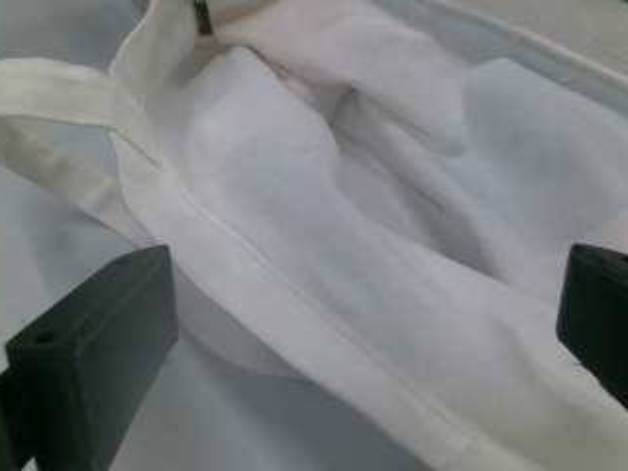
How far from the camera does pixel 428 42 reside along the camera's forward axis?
21.5 centimetres

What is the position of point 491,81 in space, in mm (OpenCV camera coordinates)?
(83, -72, 195)

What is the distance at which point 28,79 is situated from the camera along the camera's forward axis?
0.160m

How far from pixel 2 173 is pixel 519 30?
0.294 meters

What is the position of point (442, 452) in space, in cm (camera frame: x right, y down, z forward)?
(3.0, 5.1, 9.8)

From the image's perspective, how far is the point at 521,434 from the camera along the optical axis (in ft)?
0.321

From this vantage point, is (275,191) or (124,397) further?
(275,191)

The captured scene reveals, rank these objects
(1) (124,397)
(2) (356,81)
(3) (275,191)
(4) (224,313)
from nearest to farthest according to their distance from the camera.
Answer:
(1) (124,397)
(3) (275,191)
(4) (224,313)
(2) (356,81)

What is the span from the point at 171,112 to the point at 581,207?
18.6cm

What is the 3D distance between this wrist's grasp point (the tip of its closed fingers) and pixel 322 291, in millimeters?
30

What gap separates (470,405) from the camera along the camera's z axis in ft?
0.387

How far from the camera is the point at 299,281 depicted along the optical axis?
0.142m

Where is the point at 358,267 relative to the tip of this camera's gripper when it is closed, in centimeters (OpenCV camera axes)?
(0.2, 0.4, 2.4)

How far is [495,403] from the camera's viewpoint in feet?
0.358

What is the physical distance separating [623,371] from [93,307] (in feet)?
0.303

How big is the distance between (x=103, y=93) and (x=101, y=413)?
0.455 ft

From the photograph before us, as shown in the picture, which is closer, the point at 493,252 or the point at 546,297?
the point at 546,297

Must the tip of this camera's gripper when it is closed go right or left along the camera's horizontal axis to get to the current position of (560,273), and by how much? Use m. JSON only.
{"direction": "right", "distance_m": 0.072}

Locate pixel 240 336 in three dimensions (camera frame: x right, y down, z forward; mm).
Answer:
(-30, 42, 177)

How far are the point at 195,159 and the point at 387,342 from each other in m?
0.113

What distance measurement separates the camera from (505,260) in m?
0.158

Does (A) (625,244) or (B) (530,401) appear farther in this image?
(A) (625,244)

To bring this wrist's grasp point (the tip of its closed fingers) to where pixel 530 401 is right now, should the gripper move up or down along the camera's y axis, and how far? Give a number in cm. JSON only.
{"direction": "down", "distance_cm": 3.3}

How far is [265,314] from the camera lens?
0.128 m

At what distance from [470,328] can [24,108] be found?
0.561 feet

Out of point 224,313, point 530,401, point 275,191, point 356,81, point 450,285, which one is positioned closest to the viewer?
point 530,401

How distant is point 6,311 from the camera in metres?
0.204
